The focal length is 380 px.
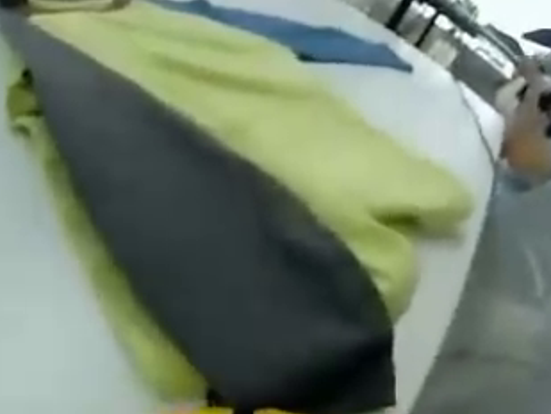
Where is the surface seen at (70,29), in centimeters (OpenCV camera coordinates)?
(-17.1, -15.9, 26.7)

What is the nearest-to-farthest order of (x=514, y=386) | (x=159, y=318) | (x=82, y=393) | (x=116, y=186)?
(x=82, y=393), (x=159, y=318), (x=116, y=186), (x=514, y=386)

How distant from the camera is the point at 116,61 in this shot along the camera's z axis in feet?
0.802

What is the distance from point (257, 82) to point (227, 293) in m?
0.201

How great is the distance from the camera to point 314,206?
0.642 feet

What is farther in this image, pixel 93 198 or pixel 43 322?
pixel 93 198

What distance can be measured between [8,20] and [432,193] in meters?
0.355

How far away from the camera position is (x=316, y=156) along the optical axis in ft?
0.823

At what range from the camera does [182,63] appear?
0.881 ft

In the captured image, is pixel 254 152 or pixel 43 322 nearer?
pixel 43 322

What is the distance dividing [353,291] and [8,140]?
0.194 m

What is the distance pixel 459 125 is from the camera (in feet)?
1.578

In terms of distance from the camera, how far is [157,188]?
0.529 feet

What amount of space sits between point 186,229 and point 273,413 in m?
0.082

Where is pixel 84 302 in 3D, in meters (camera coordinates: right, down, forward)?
(-0.074, 0.036, 0.131)

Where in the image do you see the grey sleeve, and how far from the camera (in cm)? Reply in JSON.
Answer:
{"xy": [205, 231], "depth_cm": 15.5}

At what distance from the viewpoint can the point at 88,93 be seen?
182 millimetres

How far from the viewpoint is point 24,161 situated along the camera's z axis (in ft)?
0.533
